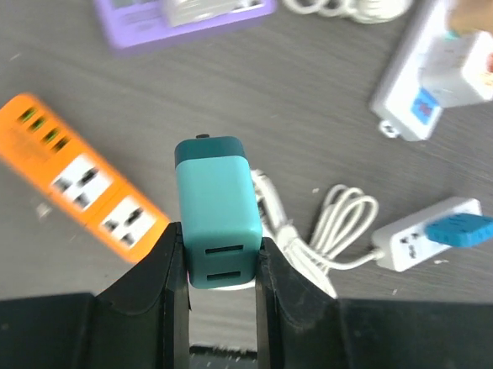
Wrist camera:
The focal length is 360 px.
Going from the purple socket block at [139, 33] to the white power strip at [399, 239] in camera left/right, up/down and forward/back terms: 274 mm to the right, 184 mm down and 129 mm forward.
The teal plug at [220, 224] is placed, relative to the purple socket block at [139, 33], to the right in this shot.
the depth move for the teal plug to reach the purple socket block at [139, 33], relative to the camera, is farther
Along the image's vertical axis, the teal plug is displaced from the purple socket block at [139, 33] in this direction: down.
